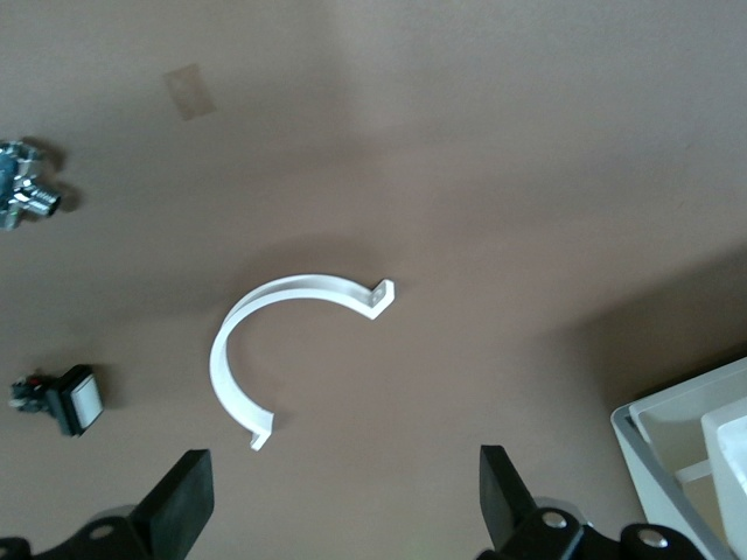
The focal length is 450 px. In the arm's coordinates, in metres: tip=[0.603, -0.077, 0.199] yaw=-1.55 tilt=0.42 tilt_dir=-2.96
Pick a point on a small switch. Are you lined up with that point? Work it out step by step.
Small switch: pixel (65, 399)
Going straight down, the gripper lands at: (342, 238)
Offset right in the image ≈ -0.224 m
Offset up in the image ≈ -0.110 m
Image right, in the arm's axes = (cos(yaw), sin(yaw)) = (cos(-1.55), sin(-1.55)) = (0.021, -1.000)
Image up, in the arm's axes = (-sin(yaw), cos(yaw)) = (1.000, 0.021)
Move = offset right · image right + offset up · image up = -0.224 · (0.021, -1.000) + (-0.110) · (1.000, 0.021) = (-0.115, 0.222) m
Target = tip + move = (0.603, -0.077) + (-0.115, 0.222) = (0.488, 0.145) m
Length of the move = √((-0.115)² + 0.222²) = 0.250 m
Lined up (within 0.02 m)? 0.250 ≥ 0.02, so no
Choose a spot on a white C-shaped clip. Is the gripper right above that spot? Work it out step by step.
White C-shaped clip: pixel (239, 312)
Going straight down, the gripper lands at: (342, 238)
Offset right in the image ≈ -0.082 m
Offset up in the image ≈ -0.050 m
Image right, in the arm's axes = (cos(yaw), sin(yaw)) = (cos(-1.55), sin(-1.55)) = (0.021, -1.000)
Image up, in the arm's axes = (-sin(yaw), cos(yaw)) = (1.000, 0.021)
Move = offset right · image right + offset up · image up = -0.082 · (0.021, -1.000) + (-0.050) · (1.000, 0.021) = (-0.052, 0.081) m
Target = tip + move = (0.603, -0.077) + (-0.052, 0.081) = (0.551, 0.004) m
Length of the move = √((-0.052)² + 0.081²) = 0.096 m
Lined up (within 0.02 m)? 0.096 ≥ 0.02, so no
